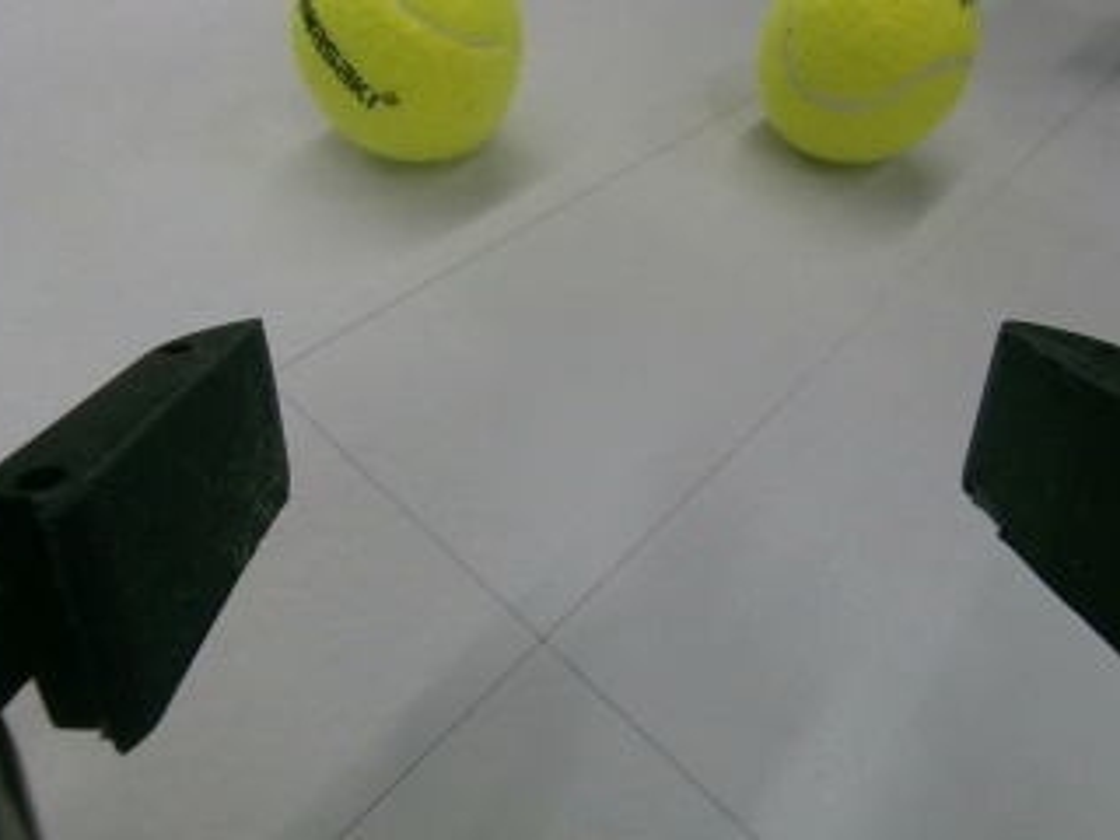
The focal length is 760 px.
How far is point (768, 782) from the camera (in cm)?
12.8
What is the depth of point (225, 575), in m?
0.081
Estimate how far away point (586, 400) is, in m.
0.176
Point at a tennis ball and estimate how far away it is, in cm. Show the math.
Pixel: (411, 61)
Edge pixels: (306, 80), (516, 80)
Span in the image = 516 - 306 = 210 px
Physical span ≈ 5.8 cm
Distance from the camera = focal length * physical span / span in the image = 760 * 5.8 / 210 = 21.0 cm
